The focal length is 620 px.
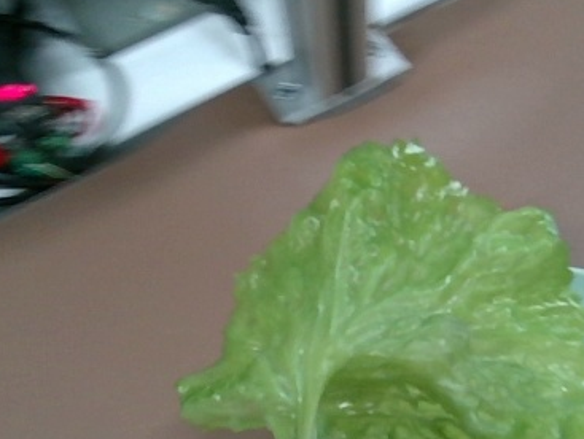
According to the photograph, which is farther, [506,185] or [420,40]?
[420,40]

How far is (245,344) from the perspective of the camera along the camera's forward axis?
0.594 ft

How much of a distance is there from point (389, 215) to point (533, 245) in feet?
0.142

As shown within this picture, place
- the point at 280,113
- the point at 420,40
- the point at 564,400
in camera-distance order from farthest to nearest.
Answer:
the point at 420,40 > the point at 280,113 > the point at 564,400

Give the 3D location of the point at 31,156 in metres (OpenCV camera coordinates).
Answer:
(-0.139, -0.033, 0.346)

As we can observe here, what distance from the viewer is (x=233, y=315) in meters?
0.189

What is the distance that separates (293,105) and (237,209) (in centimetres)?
6.8

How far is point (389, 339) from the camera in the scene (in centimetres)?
16.7

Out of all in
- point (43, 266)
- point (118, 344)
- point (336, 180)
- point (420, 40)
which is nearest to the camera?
point (336, 180)

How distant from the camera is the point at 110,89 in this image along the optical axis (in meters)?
0.375

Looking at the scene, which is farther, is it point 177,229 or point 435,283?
point 177,229

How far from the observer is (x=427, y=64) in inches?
14.40

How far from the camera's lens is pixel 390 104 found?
355mm

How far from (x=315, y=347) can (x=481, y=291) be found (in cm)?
5.0

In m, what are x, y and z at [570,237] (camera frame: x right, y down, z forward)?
(0.141, 0.009, 0.300)

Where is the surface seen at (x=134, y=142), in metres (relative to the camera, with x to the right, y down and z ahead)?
(-0.088, -0.043, 0.363)

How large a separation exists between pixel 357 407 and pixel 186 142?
22.6cm

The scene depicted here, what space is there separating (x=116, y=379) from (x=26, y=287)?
7.3 centimetres

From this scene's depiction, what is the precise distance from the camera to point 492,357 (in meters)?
0.164

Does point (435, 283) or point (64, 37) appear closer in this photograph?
point (435, 283)

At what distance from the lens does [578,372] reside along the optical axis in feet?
0.536

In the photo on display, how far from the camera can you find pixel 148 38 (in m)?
0.390

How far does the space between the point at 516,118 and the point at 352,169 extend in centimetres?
18.4
